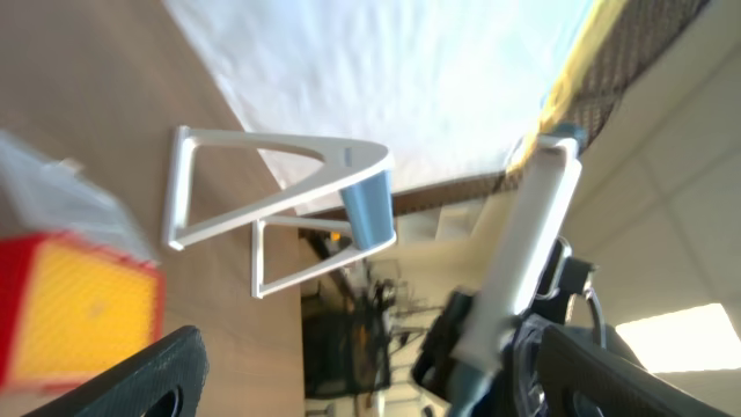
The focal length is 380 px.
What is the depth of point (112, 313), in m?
0.262
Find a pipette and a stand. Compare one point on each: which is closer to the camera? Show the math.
Pipette: at (518, 261), depth ≈ 25.1 cm
Stand: at (295, 195), depth ≈ 44.4 cm
Depths: 25.1 < 44.4
Closer: pipette
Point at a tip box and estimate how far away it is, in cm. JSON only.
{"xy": [75, 307], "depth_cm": 23.2}
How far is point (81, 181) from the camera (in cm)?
31.9
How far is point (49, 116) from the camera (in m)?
0.297
